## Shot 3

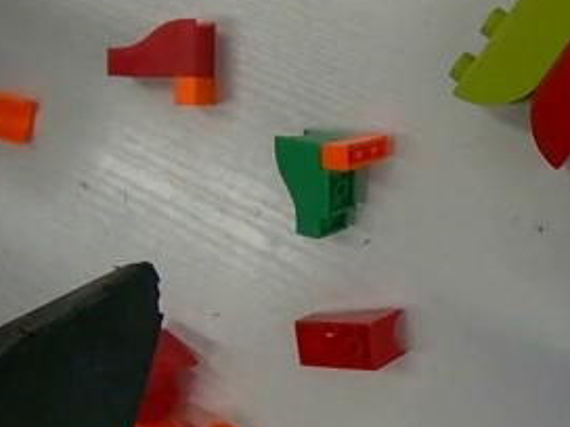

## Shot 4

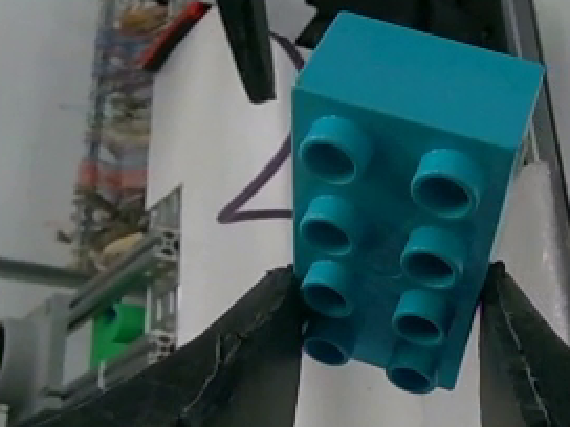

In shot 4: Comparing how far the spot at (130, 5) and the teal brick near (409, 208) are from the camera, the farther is the spot at (130, 5).
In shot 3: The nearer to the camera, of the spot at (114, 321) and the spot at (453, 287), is the spot at (114, 321).
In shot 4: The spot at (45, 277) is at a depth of 204.5 cm.
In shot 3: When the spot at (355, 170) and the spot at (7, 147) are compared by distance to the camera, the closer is the spot at (355, 170).
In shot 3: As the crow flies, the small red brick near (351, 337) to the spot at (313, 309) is 2.4 cm.
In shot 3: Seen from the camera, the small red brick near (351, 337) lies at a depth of 27.2 cm.
